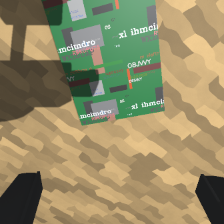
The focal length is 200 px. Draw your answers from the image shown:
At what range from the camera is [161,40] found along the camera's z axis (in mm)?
312

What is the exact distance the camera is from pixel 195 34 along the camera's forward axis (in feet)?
1.017

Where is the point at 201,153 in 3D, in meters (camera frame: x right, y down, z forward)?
(0.174, 0.082, 0.428)

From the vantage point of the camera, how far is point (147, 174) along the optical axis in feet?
1.490

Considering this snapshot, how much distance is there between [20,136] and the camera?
1.287ft

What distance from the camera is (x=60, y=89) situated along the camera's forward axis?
344mm

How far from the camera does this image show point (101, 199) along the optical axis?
0.494 metres

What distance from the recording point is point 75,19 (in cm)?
27.1

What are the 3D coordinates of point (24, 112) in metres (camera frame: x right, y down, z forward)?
(-0.163, 0.001, 0.364)

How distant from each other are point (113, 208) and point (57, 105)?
1.024ft

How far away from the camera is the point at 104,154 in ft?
1.384
